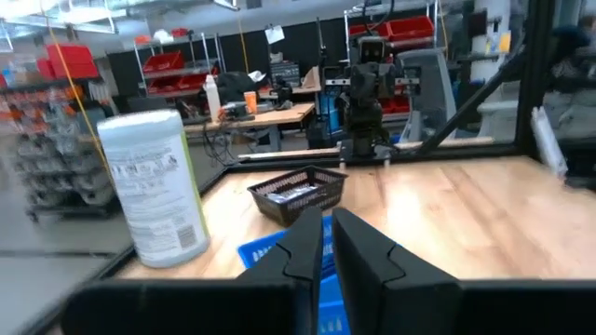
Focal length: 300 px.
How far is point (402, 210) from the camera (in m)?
0.513
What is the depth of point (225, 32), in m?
4.560
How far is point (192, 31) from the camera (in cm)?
459.7
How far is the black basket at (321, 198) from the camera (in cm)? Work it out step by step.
True span: about 16.4 cm
Opposite edges: (259, 209), (345, 179)
Apparent span = sqrt((345 - 259)^2 + (209 - 179)^2) = 91 px
Distance = focal length * true span / apparent span = 300 * 16.4 / 91 = 54.1 cm
